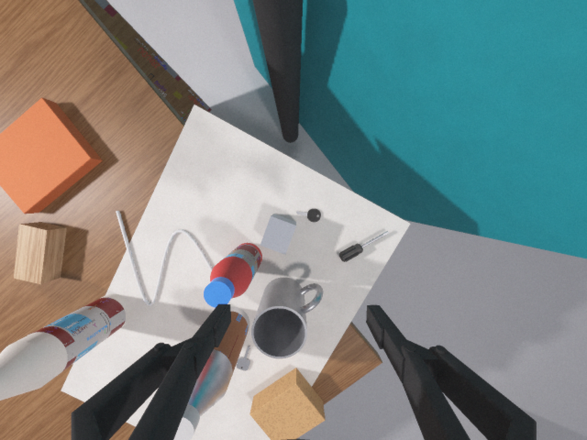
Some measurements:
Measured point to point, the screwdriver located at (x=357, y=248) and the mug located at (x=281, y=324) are 0.179 m apart.
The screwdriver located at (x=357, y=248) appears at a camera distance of 0.362 m.
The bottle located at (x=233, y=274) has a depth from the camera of 0.259 m.
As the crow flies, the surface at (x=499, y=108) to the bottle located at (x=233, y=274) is 0.400 m.
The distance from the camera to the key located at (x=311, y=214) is 0.371 m.
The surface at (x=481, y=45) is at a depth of 0.254 m.
